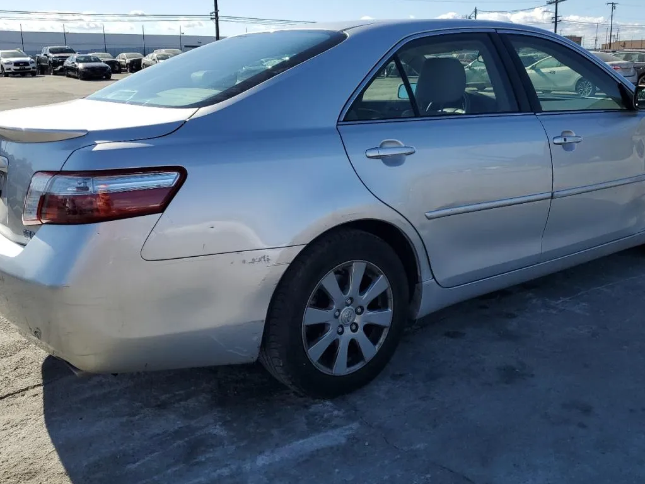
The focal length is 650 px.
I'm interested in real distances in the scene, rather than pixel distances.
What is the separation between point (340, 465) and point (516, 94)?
210 cm

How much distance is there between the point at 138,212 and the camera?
2.21 metres

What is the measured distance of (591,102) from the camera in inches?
149

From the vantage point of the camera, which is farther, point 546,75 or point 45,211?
point 546,75

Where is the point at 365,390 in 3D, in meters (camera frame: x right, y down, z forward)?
(0.20, 0.68, 2.96)

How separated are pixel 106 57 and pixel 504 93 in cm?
4398

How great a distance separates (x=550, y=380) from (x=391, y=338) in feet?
2.53

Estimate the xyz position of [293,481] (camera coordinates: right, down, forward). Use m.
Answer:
(-0.10, 0.86, 2.36)

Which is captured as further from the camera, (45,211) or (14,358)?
(14,358)

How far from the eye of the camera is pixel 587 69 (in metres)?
3.89

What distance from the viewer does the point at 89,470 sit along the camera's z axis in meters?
2.46

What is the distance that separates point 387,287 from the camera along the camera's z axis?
288 cm

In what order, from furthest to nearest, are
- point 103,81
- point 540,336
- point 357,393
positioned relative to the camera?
point 103,81 → point 540,336 → point 357,393

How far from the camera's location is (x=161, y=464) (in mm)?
2493

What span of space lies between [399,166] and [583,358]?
1.39 m

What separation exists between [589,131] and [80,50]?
2773 inches

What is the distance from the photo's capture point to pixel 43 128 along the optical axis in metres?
2.39

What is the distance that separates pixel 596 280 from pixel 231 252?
2.92m

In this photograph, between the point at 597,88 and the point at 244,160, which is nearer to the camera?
the point at 244,160

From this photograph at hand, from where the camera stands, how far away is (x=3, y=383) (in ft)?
10.2

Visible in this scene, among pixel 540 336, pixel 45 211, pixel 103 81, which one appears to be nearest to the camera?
pixel 45 211

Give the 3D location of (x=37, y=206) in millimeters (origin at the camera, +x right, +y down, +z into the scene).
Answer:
(-995, -126, 2292)

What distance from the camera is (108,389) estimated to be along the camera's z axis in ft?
10.0
